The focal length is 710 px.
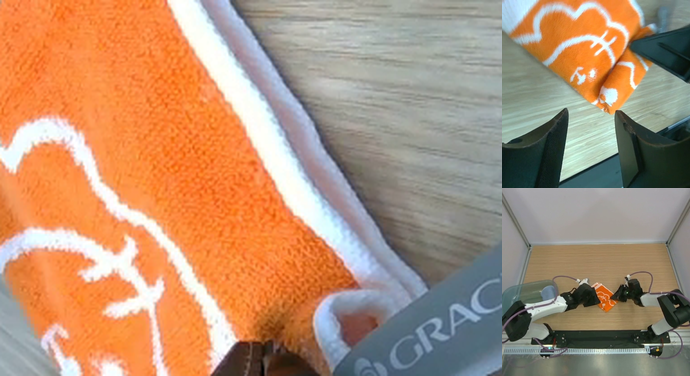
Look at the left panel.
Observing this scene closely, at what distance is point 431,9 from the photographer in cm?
11.2

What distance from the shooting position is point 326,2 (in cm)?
12.9

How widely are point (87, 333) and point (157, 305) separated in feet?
0.132

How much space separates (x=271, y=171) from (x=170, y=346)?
2.37 inches

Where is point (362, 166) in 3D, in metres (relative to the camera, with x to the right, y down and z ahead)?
(0.021, -0.004, 0.131)

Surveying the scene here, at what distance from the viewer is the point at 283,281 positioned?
0.445 feet

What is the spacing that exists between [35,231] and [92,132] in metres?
0.046

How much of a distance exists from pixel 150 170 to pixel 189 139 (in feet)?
0.052

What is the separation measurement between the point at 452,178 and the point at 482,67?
0.019m

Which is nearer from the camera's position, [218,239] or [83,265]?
[218,239]

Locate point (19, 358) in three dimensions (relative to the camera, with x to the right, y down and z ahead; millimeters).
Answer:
(-109, 80, 325)

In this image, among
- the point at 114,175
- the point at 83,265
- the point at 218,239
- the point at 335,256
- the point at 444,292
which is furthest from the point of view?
the point at 83,265

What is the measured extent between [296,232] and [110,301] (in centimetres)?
7.6

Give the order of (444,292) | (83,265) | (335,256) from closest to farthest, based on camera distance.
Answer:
1. (444,292)
2. (335,256)
3. (83,265)

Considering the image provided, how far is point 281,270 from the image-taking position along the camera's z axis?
0.136m

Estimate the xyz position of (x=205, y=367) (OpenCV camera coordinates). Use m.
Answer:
(-0.011, 0.042, 0.161)

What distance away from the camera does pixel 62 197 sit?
0.627ft

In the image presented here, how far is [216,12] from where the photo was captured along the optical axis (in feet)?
0.474

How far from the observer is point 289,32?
13.8 cm

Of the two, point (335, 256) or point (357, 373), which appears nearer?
point (357, 373)

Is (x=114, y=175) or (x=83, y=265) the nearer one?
(x=114, y=175)

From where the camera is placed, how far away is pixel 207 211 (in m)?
0.149

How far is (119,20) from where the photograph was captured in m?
0.161
